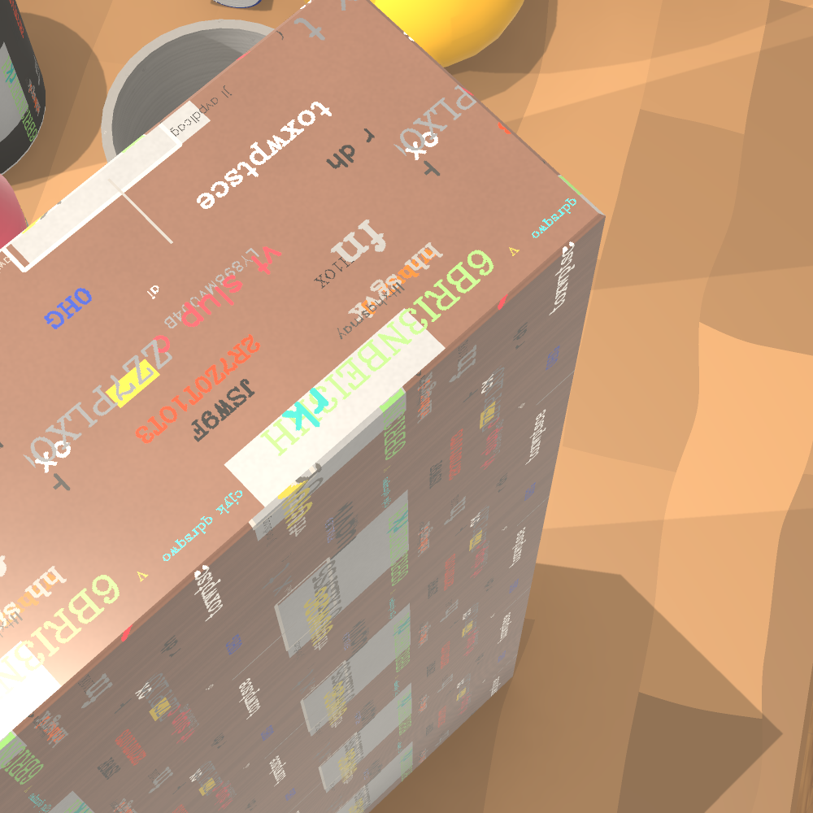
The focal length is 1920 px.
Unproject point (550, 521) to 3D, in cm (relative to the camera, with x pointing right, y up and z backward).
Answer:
(4.5, -3.6, -59.5)

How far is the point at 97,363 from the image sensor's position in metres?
0.280

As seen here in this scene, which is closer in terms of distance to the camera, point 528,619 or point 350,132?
point 350,132

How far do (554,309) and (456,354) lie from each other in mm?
29

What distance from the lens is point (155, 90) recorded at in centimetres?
56.3

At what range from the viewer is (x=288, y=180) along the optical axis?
290mm

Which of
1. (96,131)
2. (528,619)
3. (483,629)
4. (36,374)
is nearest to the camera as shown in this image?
(36,374)

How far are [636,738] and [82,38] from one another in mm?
300

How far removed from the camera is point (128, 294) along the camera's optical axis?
0.931 feet

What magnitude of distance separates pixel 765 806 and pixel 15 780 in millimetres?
336

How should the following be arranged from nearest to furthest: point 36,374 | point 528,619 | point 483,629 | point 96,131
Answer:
point 36,374, point 483,629, point 528,619, point 96,131

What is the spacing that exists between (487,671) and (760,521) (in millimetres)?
114

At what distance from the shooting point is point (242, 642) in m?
0.314

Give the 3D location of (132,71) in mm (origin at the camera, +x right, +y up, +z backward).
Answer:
(-78, 96, -547)

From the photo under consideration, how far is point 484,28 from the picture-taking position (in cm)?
61.1

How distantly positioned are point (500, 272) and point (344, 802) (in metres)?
0.265

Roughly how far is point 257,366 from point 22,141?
37.5 centimetres

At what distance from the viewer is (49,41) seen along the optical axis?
0.657 m

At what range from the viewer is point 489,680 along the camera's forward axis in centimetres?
54.8

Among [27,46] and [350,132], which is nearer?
[350,132]

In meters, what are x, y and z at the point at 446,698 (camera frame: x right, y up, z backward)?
(0.011, -0.078, -0.515)

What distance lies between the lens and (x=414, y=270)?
0.934ft

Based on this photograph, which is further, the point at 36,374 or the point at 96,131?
the point at 96,131
